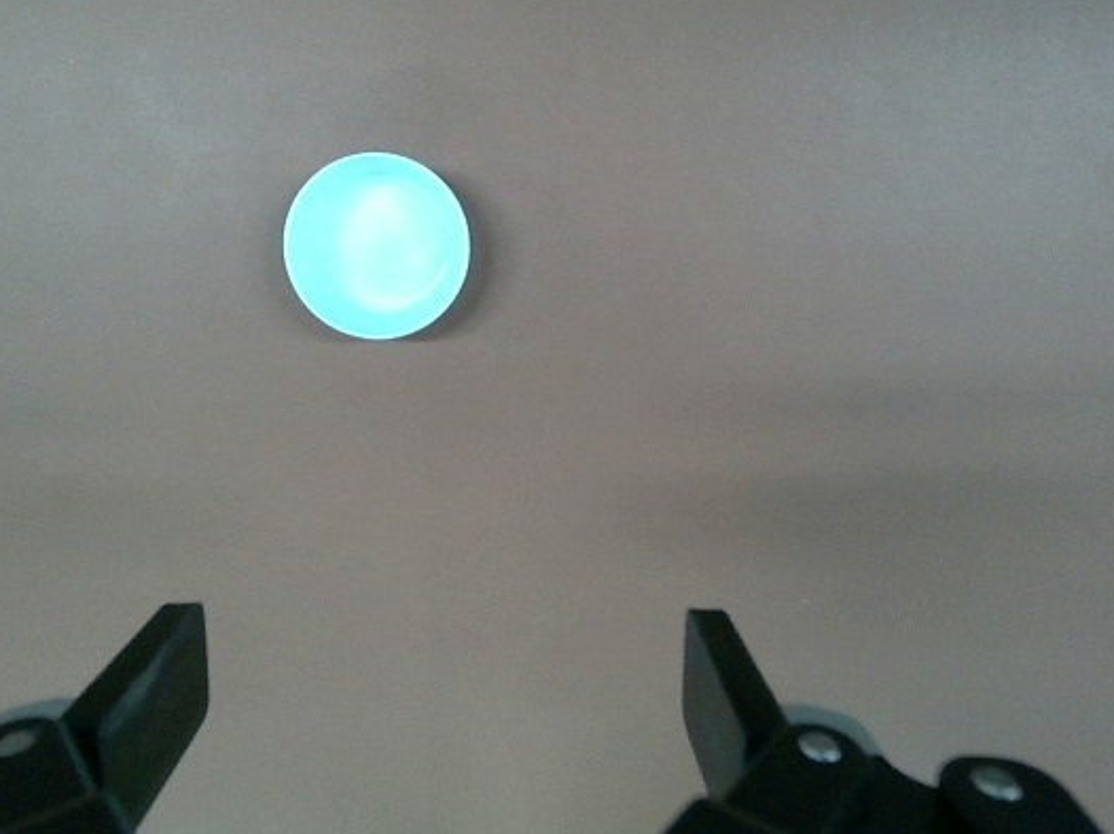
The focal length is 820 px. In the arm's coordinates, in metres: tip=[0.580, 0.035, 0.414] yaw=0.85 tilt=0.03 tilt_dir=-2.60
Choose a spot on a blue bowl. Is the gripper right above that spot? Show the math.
Blue bowl: pixel (378, 248)
Going straight down, the gripper lands at: (503, 351)
Offset right in the picture ≈ -0.086 m
Offset up in the picture ≈ 0.074 m
Picture right, in the arm's axes = (cos(yaw), sin(yaw)) = (cos(0.85), sin(0.85)) = (0.660, 0.751)
Picture up, in the arm's axes = (-sin(yaw), cos(yaw)) = (-0.751, 0.660)
Move = offset right × picture right + offset up × picture up = -0.086 × (0.660, 0.751) + 0.074 × (-0.751, 0.660) = (-0.112, -0.016) m
Target = tip + move = (0.580, 0.035) + (-0.112, -0.016) = (0.468, 0.019) m
Distance to move = √((-0.112)² + (-0.016)²) = 0.113 m
Lined up (within 0.02 m)? 0.113 ≥ 0.02, so no
